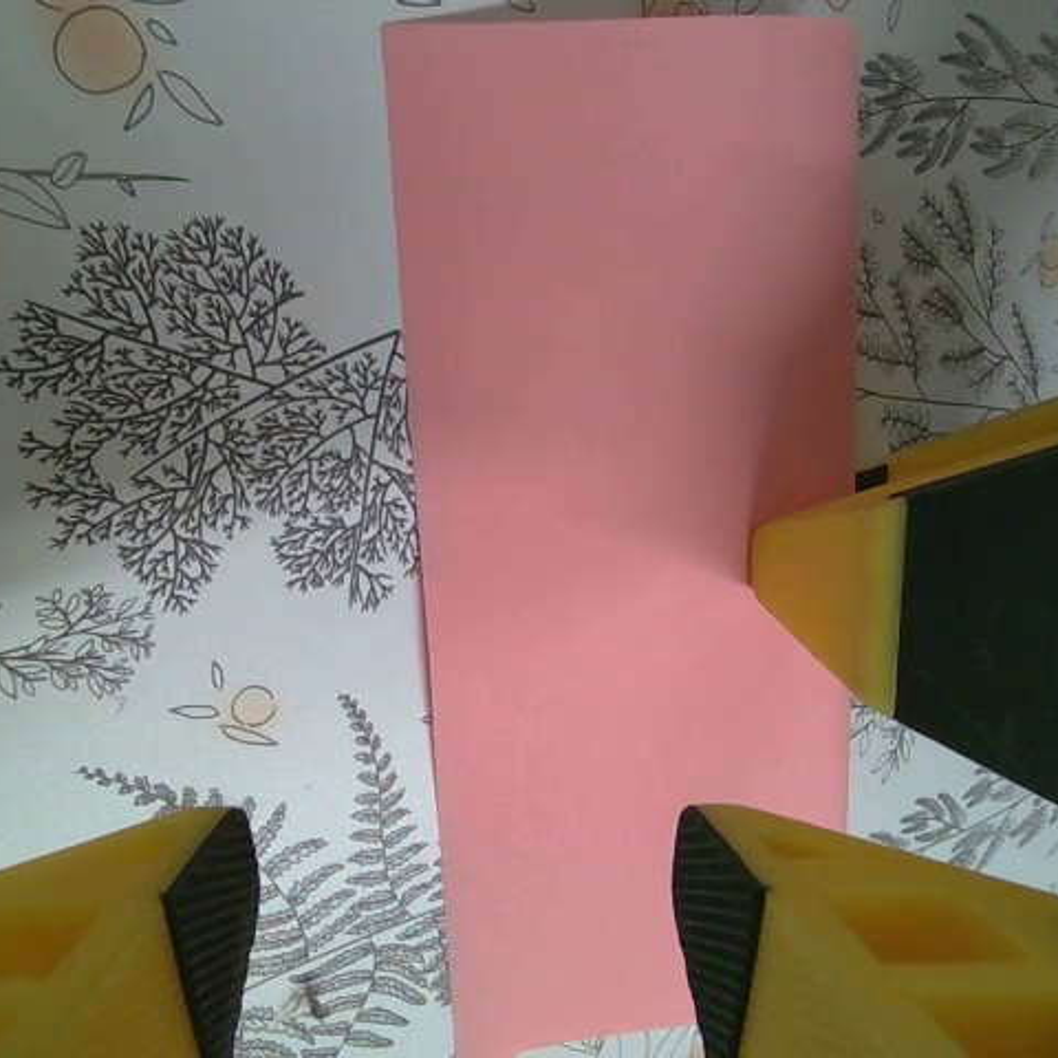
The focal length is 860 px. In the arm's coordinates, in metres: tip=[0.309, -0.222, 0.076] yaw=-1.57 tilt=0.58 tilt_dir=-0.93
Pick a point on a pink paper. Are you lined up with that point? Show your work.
Pink paper: at (629, 197)
Where the gripper would land: (297, 694)
Gap right in the image: about 0.059 m
Gap up in the image: about 0.085 m
Image right, in the arm's axes = (cos(yaw), sin(yaw)) = (cos(-1.57), sin(-1.57)) = (0.001, -1.000)
Image up, in the arm's axes = (-sin(yaw), cos(yaw)) = (1.000, 0.001)
Move = gap right * image right + gap up * image up = 0.059 * (0.001, -1.000) + 0.085 * (1.000, 0.001) = (0.085, -0.059) m
New position = tip + move = (0.309, -0.222) + (0.085, -0.059) = (0.394, -0.281) m
Length of the move = sqrt(0.085^2 + (-0.059)^2) = 0.103 m
Lined up (within 0.02 m)? 0.103 >= 0.02, so no
